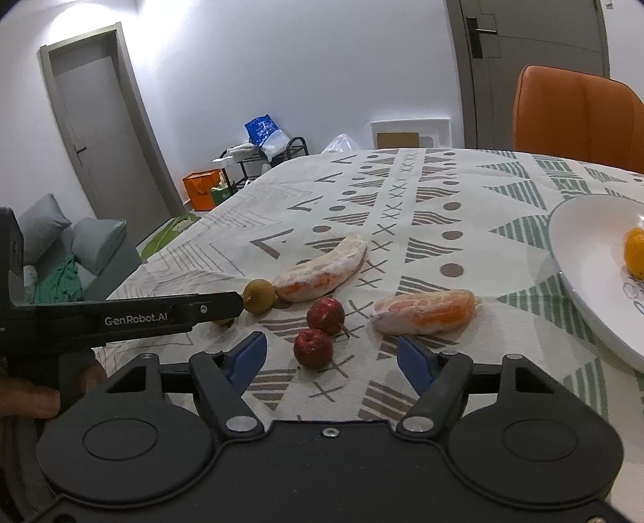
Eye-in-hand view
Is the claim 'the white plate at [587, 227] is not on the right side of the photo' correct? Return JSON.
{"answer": "no"}
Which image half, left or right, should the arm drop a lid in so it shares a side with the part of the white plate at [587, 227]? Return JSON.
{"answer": "right"}
